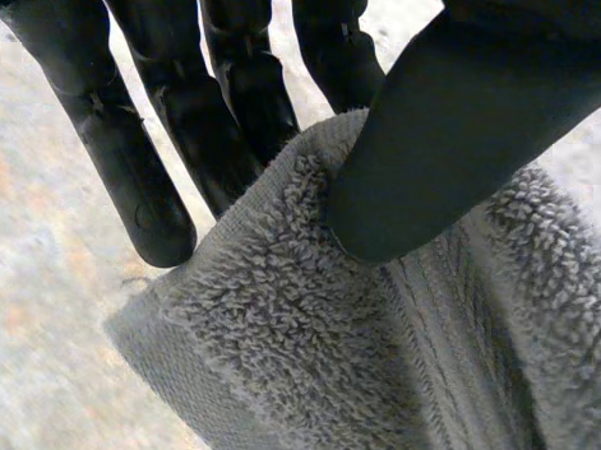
Judging by eye, the surface at column 75, row 181 is 0.614 m from the camera.
The surface at column 102, row 246 appears at a camera distance of 0.602 m.
Of the surface at column 77, row 225 and the surface at column 408, row 21, the shallower in depth is the surface at column 77, row 225.
From the camera's viewpoint, the closer of the surface at column 577, row 133 and the surface at column 38, row 166 is the surface at column 38, row 166.
The camera is separated from the surface at column 22, row 199 by 0.602 m.
As the crow flies, the surface at column 577, row 133 to the surface at column 38, row 166 is 0.725 m.
